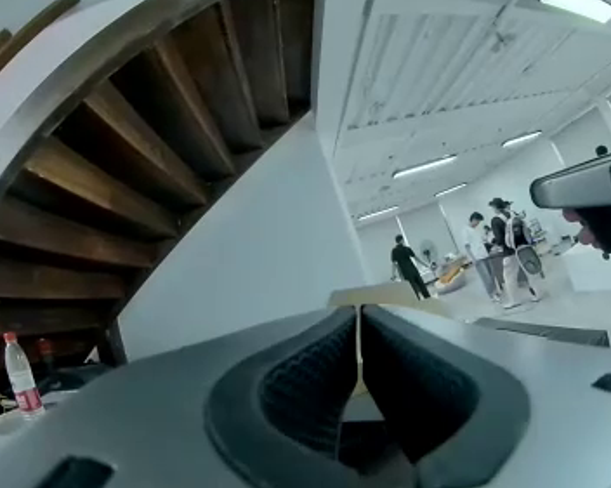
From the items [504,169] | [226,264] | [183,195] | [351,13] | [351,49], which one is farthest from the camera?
[504,169]

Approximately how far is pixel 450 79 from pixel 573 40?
1.58m

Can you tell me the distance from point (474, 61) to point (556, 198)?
2.49 meters

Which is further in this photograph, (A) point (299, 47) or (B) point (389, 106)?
(B) point (389, 106)

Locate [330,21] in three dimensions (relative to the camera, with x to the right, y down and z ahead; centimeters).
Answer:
(8.4, -102.4, 93.7)

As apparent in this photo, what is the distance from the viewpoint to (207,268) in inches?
68.29

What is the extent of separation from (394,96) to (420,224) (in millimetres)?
4012

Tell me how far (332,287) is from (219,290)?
0.74 m

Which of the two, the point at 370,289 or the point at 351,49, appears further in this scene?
the point at 370,289

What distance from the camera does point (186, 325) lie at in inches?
67.33

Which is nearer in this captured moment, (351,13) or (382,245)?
(351,13)

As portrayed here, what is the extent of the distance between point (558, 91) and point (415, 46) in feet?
10.01

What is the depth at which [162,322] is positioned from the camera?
1711mm

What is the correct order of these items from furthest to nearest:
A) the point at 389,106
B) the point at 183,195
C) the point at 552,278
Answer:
the point at 552,278, the point at 389,106, the point at 183,195

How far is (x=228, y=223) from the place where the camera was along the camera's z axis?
175.5cm

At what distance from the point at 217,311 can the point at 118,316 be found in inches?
28.96

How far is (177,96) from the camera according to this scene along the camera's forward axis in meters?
0.89

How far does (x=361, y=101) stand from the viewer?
2.03 m

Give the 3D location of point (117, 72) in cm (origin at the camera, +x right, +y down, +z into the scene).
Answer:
(-66.8, -53.4, 68.5)

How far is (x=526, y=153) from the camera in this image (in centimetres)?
424.6

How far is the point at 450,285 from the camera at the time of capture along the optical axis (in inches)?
201.70

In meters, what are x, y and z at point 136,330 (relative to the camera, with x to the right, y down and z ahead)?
(-1.159, 0.629, 1.712)

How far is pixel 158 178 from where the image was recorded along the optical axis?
1181 mm
